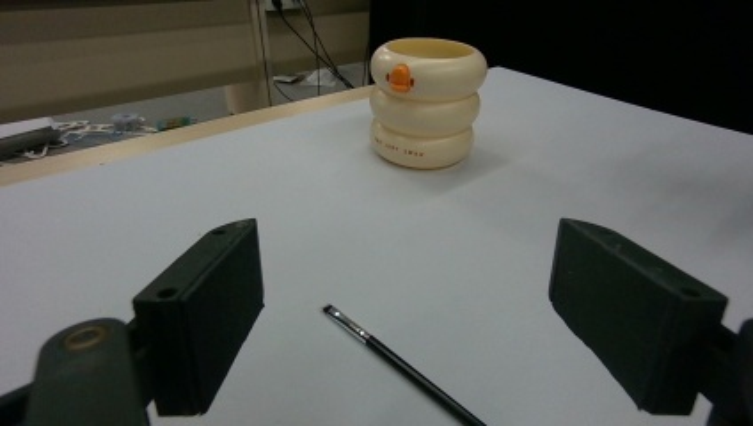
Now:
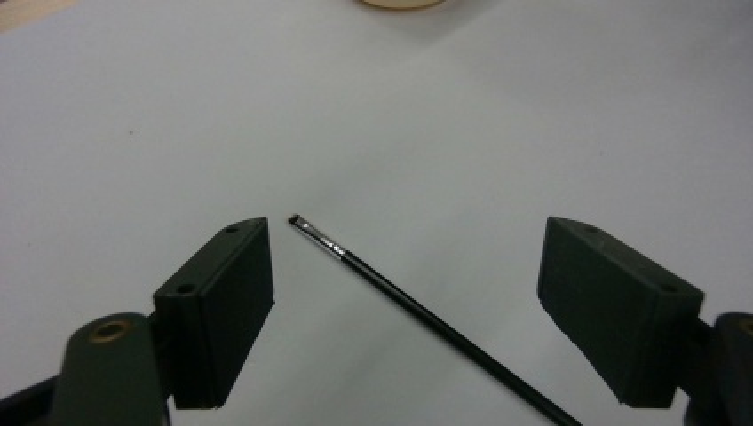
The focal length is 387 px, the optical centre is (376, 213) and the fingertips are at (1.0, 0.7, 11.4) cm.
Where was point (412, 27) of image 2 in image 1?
[427, 181]
